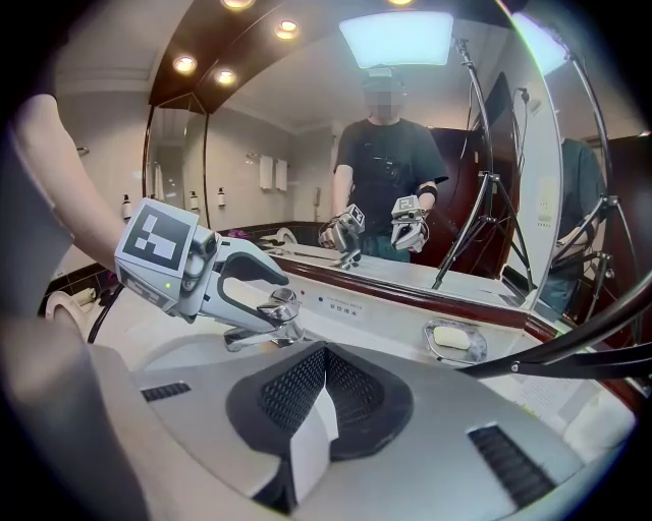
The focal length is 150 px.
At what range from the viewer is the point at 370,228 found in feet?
2.704

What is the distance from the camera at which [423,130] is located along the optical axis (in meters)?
0.558

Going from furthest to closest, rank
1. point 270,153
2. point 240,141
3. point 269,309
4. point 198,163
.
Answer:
point 270,153 > point 240,141 > point 198,163 > point 269,309

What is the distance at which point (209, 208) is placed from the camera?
1.149 m

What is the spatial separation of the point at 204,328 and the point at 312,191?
188.1 centimetres

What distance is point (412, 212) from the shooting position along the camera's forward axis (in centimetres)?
45.5

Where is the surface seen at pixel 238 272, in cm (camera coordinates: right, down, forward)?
(-13.2, 1.5, 21.3)

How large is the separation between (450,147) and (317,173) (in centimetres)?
146.6

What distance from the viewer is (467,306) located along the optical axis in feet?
0.663

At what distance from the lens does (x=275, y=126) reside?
1.438 metres

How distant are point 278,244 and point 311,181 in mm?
1136

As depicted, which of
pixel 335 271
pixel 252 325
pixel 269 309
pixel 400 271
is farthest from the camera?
pixel 400 271

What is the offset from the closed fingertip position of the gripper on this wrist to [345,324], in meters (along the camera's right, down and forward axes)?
(0.050, 0.088, 0.228)

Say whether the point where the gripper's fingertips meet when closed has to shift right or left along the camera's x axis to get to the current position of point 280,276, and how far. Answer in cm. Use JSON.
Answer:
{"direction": "left", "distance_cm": 6.3}

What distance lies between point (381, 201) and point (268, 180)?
1356 mm

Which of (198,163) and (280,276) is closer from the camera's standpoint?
(280,276)

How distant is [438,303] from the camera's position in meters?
0.225

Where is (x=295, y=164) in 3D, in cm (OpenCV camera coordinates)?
(-40.9, -129.0, 180.7)

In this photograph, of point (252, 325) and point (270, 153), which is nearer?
point (252, 325)

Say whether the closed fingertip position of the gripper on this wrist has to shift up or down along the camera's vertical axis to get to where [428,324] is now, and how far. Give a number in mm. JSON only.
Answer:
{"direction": "down", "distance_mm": 55}

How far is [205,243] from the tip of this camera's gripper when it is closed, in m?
0.143

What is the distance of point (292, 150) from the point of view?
5.687 ft

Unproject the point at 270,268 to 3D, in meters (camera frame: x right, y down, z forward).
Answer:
(-0.083, 0.009, 0.219)

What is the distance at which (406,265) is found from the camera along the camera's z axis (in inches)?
29.79

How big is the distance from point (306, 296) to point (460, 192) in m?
1.596

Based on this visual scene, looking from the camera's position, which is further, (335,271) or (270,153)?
(270,153)

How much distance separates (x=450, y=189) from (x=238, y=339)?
1706mm
